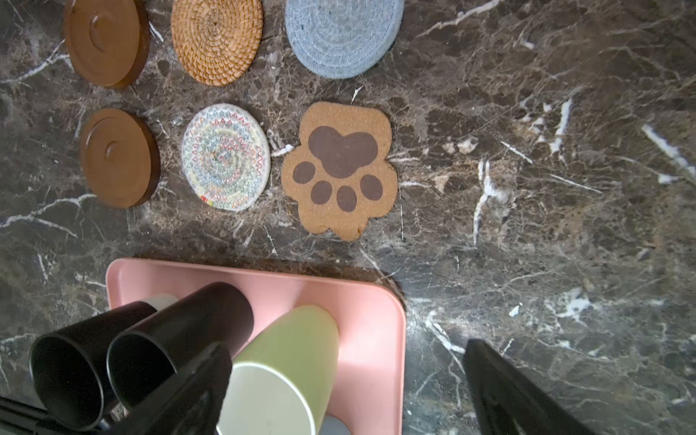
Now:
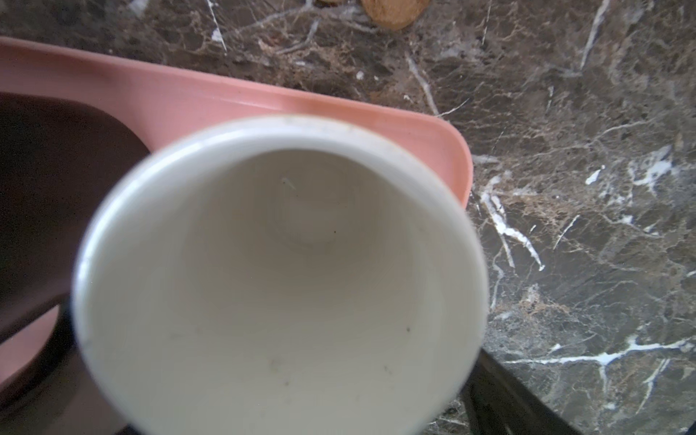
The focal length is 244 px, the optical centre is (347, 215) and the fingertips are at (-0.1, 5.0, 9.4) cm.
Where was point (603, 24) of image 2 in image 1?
[481, 220]
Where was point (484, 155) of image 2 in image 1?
[420, 298]
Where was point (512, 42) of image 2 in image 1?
[420, 236]
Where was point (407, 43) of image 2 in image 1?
[360, 244]
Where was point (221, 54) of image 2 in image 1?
[276, 258]
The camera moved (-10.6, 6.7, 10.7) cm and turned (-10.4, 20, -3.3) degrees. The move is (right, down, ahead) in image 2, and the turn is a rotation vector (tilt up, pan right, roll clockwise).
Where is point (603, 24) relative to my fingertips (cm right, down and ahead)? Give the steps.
Same point in image 1: (481, 220)
Lens distortion: small
With the camera's turn undone = (481, 220) rotated by (10.4, -20, 3.3) degrees = (386, 182)
Disparity in x = 386 - 603 = -217 px
Pixels from centre = 386 - 347 = 39 px
Depth = (focal length * move right - pixels from centre * move ahead) / disparity = (244 * (-10.6) - 39 * 10.7) / (-217) = (-2586.4 - 417.3) / (-217) = -3003.7 / (-217) = 13.8 cm
Right of the camera ~ 14.5 cm
Down from the camera ~ -10.1 cm
Offset = (right, down, depth) - fingertips = (14.5, -10.1, 13.8) - (-0.1, 5.0, 9.4) = (14.6, -15.1, 4.4) cm
Between the fingers? no
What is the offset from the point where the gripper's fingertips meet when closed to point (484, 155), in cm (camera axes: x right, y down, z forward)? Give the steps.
Same point in image 1: (420, 298)
Lens distortion: small
With the camera's turn undone = (420, 298) rotated by (10.4, -20, 3.3) degrees = (328, 250)
Disparity in x = 328 - 484 = -156 px
Pixels from centre = 328 - 347 = -19 px
Depth = (focal length * move right - pixels from centre * move ahead) / disparity = (244 * (-10.6) - (-19) * 10.7) / (-156) = (-2586.4 - (-203.3)) / (-156) = -2383.1 / (-156) = 15.3 cm
Right of the camera ~ 8.6 cm
Down from the camera ~ -3.5 cm
Offset = (right, down, depth) - fingertips = (8.6, -3.5, 15.3) - (-0.1, 5.0, 9.4) = (8.7, -8.5, 5.9) cm
Between the fingers? no
